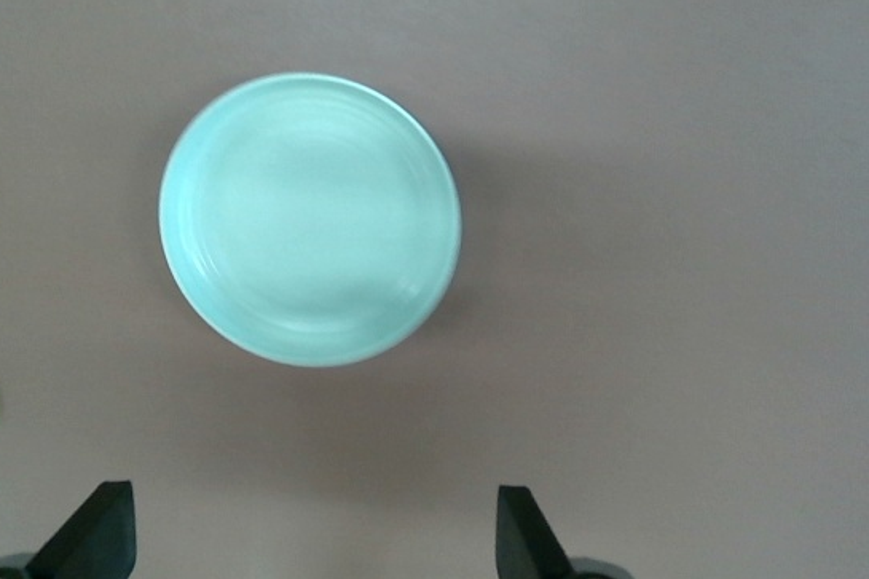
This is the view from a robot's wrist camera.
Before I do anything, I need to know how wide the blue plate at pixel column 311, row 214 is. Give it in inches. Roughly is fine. 8 inches.
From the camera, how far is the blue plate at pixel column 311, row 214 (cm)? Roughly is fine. 42 centimetres.
